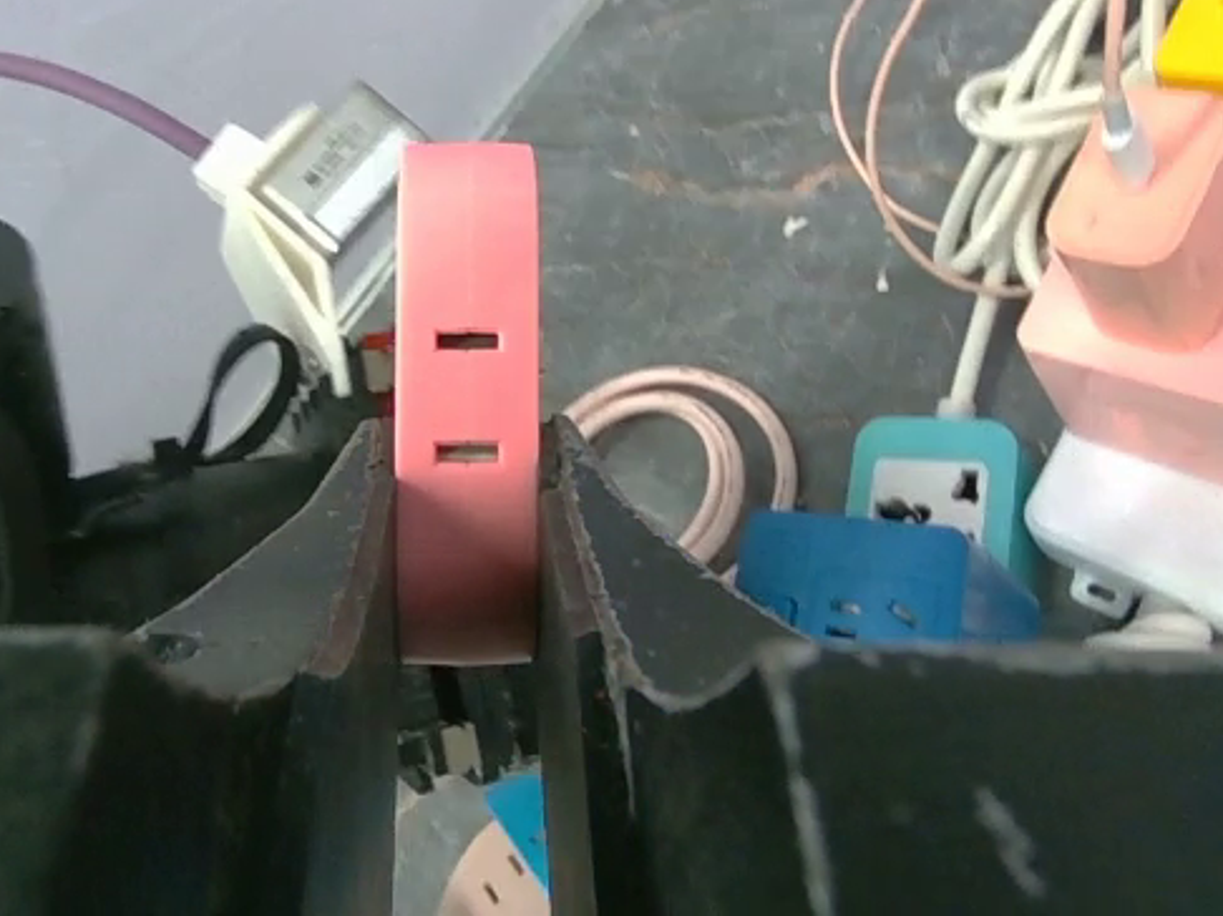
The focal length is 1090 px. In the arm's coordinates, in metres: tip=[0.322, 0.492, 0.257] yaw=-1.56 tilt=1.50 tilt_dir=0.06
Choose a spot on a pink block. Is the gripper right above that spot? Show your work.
Pink block: pixel (469, 262)
Going straight down, the gripper lands at: (942, 762)
Gap right in the image ≈ 0.019 m, ignoring height (the point only appears left of the landing spot because of the viewpoint)
Gap up in the image ≈ 0.004 m
Image right, in the arm's axes = (cos(yaw), sin(yaw)) = (cos(-1.56), sin(-1.56)) = (0.011, -1.000)
Image up, in the arm's axes = (-sin(yaw), cos(yaw)) = (1.000, 0.011)
Move = gap right × image right + gap up × image up = 0.019 × (0.011, -1.000) + 0.004 × (1.000, 0.011) = (0.004, -0.019) m
New position = tip + move = (0.322, 0.492) + (0.004, -0.019) = (0.326, 0.473) m
Length of the move = √(0.004² + (-0.019)²) = 0.019 m
Lined up (within 0.02 m)? 0.019 < 0.02, so yes
